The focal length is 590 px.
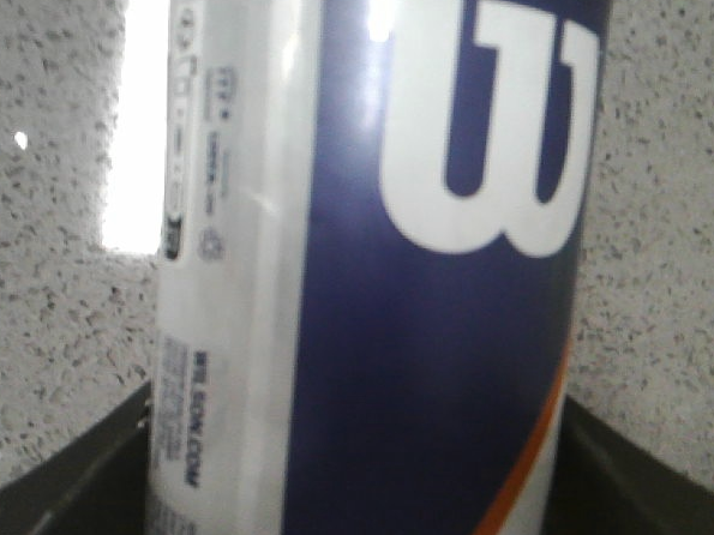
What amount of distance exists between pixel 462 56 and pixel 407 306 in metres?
0.029

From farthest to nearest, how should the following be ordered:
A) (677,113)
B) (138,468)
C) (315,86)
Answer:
1. (677,113)
2. (138,468)
3. (315,86)

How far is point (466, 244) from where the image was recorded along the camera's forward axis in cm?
7.1

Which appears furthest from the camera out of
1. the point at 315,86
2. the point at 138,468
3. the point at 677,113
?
the point at 677,113

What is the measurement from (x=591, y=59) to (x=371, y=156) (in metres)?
0.033

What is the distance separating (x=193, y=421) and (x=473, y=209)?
0.144ft

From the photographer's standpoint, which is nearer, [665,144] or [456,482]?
[456,482]

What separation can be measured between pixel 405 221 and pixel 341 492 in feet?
0.109

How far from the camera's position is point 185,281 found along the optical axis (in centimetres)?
7.5

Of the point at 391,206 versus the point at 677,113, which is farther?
the point at 677,113

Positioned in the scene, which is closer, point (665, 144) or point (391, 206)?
point (391, 206)

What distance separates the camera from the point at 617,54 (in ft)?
0.510

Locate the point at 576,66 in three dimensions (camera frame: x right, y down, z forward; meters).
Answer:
(0.028, -0.025, 0.075)

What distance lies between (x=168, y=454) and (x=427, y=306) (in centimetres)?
4.0

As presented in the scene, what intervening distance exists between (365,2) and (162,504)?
2.70 inches

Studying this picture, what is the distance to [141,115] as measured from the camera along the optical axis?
141 mm

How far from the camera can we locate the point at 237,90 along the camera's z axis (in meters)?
0.068

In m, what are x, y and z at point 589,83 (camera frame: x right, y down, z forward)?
(0.030, -0.024, 0.078)

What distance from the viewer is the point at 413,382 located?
71 millimetres

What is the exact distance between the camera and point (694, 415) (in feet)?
0.556

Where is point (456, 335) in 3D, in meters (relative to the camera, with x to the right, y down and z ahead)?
(0.012, 0.008, 0.072)

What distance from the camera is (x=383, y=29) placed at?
6.6 centimetres

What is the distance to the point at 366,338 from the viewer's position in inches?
2.74
